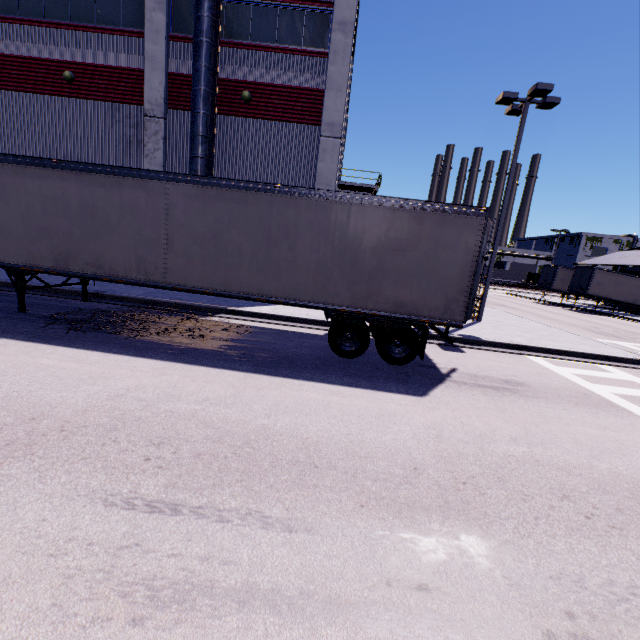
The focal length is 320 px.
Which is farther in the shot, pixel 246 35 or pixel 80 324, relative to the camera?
pixel 246 35

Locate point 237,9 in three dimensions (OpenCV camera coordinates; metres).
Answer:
(-3.55, -13.37, 13.78)

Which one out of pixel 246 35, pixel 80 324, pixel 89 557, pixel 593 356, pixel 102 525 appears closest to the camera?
pixel 89 557

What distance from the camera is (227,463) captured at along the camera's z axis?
3760 mm

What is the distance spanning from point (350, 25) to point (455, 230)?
12.0 metres

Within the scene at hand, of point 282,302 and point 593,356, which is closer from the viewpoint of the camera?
point 282,302

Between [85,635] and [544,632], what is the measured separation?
3163 millimetres

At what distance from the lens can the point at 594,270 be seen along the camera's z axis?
31875mm

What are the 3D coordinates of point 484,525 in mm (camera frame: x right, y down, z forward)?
(1693, 2115, 3293)

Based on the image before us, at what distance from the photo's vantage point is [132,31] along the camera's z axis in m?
14.0

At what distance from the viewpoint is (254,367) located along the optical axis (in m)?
6.87

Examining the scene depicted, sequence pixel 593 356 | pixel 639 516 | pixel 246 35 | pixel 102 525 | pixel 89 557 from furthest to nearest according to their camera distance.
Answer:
pixel 246 35 > pixel 593 356 > pixel 639 516 > pixel 102 525 > pixel 89 557

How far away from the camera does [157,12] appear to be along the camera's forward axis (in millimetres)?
13625

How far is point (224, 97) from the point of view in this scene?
14352 millimetres

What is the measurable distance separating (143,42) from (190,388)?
16.8 meters

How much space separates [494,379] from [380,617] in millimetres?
6921

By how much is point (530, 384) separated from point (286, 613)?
7.88m

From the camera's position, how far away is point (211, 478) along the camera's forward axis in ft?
11.5

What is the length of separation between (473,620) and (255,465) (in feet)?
7.94

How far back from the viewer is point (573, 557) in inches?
119

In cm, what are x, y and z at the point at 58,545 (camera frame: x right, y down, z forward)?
(-209, 181, 256)

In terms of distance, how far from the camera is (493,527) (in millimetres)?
3279

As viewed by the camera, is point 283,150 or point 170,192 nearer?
point 170,192
